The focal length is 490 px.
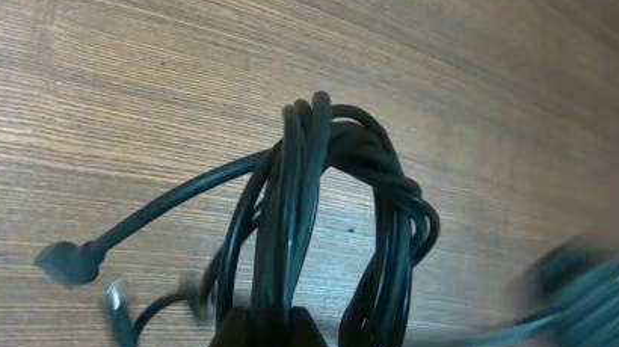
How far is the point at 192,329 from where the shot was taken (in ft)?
1.064

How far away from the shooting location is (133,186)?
30.4cm

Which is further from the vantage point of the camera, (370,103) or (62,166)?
(370,103)

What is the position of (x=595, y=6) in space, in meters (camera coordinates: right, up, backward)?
(0.348, 0.205, -0.615)

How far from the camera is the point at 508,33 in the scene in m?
0.519

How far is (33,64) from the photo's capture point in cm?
27.3

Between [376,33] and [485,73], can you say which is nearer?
[376,33]

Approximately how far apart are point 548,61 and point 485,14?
112 mm

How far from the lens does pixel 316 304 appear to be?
1.246 ft

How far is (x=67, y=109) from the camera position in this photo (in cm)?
28.3

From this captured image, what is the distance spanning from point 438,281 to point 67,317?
1.023 ft

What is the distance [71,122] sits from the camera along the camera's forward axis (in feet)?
0.933

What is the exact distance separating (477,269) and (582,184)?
0.660 ft

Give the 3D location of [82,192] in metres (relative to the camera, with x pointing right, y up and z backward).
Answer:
(-0.138, -0.011, -0.287)

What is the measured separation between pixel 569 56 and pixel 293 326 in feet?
1.983

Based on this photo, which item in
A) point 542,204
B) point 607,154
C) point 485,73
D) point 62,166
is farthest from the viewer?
point 607,154

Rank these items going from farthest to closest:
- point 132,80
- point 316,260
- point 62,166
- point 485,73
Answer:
point 485,73
point 316,260
point 132,80
point 62,166

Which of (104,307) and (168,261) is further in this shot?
(168,261)

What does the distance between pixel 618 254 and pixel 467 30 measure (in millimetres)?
356

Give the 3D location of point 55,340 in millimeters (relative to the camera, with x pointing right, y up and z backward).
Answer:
(-149, -98, -278)

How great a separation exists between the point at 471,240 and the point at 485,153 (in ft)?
0.285

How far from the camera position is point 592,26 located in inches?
24.01

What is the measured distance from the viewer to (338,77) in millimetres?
396
